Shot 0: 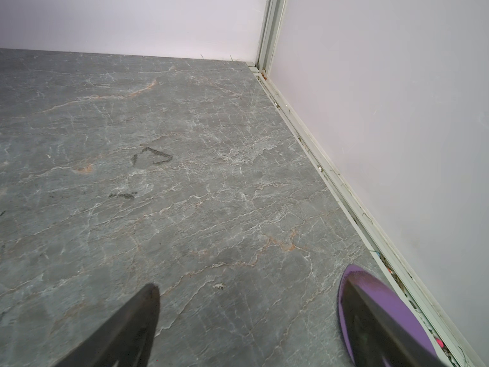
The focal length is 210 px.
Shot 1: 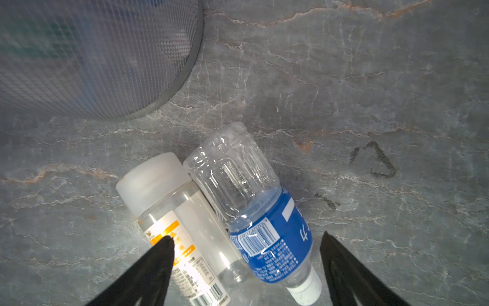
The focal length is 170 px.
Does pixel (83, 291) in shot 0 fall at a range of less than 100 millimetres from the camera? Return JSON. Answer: {"answer": false}
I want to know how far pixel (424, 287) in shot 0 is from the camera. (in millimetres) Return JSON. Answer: {"answer_mm": 293}
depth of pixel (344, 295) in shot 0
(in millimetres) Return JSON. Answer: {"answer_mm": 94}
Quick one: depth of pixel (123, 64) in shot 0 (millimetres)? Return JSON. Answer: {"answer_mm": 421}
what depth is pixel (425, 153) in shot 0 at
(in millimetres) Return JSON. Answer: {"answer_mm": 268}
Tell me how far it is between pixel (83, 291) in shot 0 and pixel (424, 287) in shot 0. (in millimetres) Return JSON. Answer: {"answer_mm": 400}
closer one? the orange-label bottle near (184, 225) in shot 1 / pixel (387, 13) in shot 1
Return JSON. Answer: {"answer": "orange-label bottle near (184, 225) in shot 1"}
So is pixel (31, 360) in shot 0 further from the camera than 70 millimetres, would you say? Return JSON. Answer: {"answer": true}
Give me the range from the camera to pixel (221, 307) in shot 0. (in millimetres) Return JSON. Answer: {"answer_mm": 199}
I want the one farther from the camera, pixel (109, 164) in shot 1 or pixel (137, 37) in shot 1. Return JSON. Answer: {"answer": "pixel (109, 164) in shot 1"}
